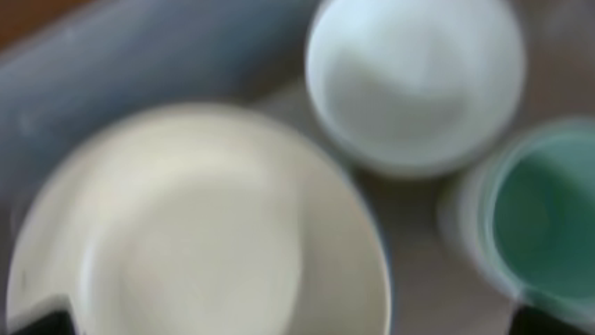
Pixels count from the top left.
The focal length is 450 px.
The camera depth at the spot at (548, 303) is 19.2 centimetres.
Depth-wise, of the spot at (576, 118) and the spot at (103, 36), the nearer is the spot at (103, 36).
The distance from the camera to the spot at (59, 70) is 21.0 centimetres.
In camera coordinates, the spot at (271, 173) has a depth of 27.5 centimetres.
